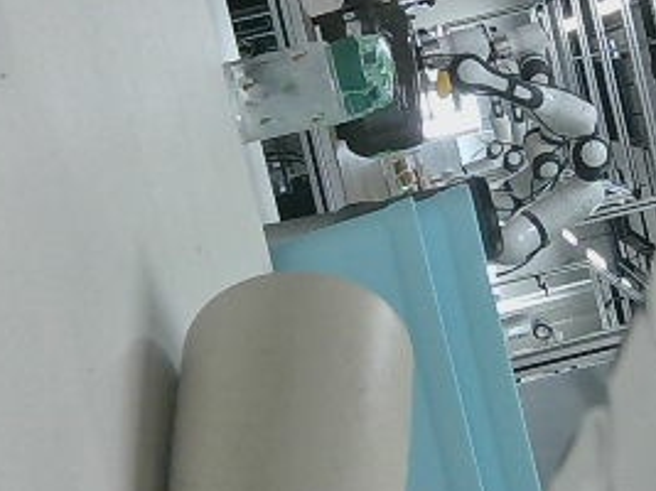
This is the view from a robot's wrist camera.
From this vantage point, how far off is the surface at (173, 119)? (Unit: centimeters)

Roughly 50.3 centimeters from the viewpoint.

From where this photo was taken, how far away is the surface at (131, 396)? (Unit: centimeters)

It's roughly 35.4 centimeters from the lens.

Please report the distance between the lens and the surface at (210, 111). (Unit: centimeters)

That's 59.7 centimeters.

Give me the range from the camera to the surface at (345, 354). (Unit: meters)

The depth is 0.361 meters.

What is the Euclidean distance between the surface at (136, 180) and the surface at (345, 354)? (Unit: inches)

I'd say 4.3 inches.

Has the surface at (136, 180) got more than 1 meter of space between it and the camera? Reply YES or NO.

NO

